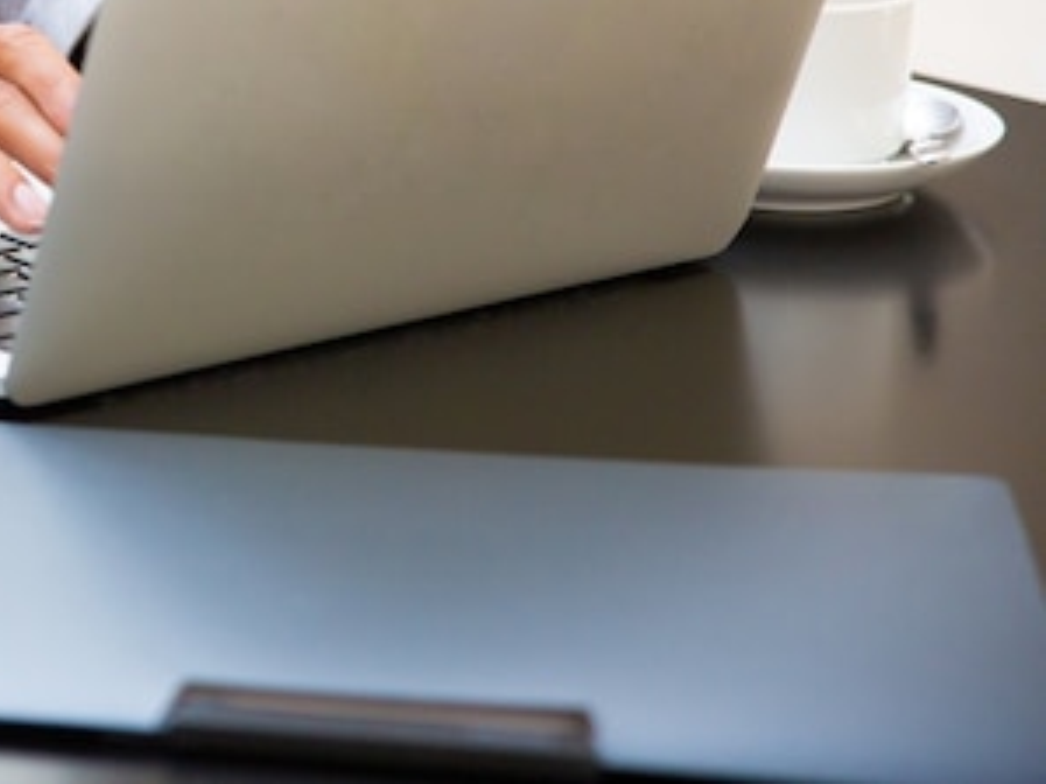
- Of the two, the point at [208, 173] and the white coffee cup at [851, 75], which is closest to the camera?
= point at [208, 173]
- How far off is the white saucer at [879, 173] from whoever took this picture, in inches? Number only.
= 69.5
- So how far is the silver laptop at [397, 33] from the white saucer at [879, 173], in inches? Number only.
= 11.6
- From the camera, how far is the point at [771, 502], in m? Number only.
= 1.476
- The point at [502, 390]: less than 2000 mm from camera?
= Yes
